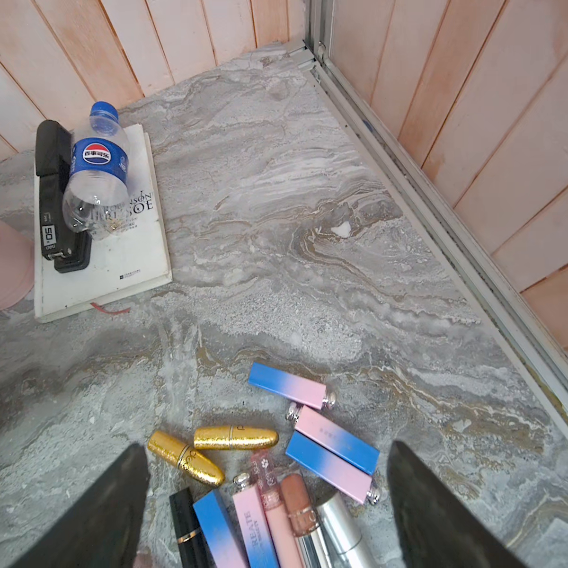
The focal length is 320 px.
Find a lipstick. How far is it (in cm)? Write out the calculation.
Pixel: (175, 450)
Edges: (150, 437), (224, 480)
Apparent span = √((224 - 150)² + (480 - 437)²) = 86 px
Real span ≈ 7.5 cm
Distance = focal length × real span / apparent span = 320 × 7.5 / 86 = 27.9 cm
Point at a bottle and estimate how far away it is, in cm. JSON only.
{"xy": [96, 188], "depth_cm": 32.4}
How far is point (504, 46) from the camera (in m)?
0.27
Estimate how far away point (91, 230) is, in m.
0.34
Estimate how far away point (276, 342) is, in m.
0.32
